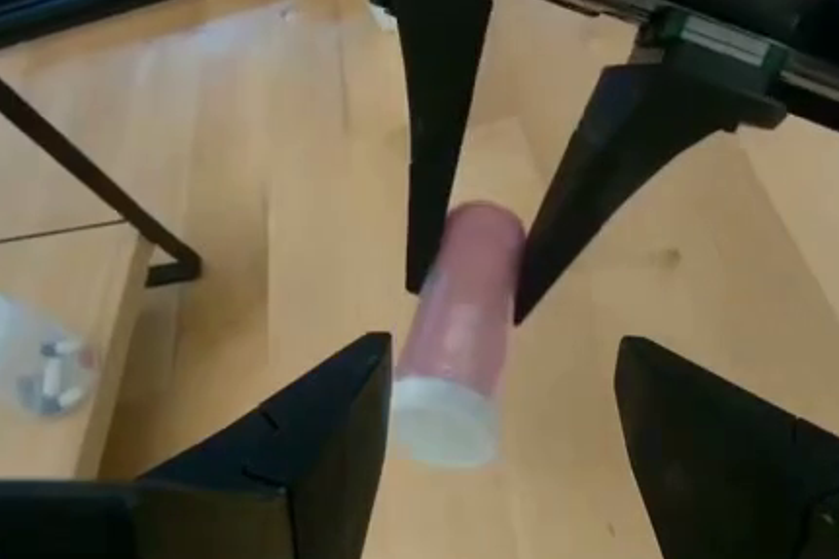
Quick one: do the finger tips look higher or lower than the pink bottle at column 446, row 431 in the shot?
Higher.
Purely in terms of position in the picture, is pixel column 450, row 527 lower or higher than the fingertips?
Lower.
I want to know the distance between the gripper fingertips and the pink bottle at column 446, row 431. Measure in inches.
1.0 inches.
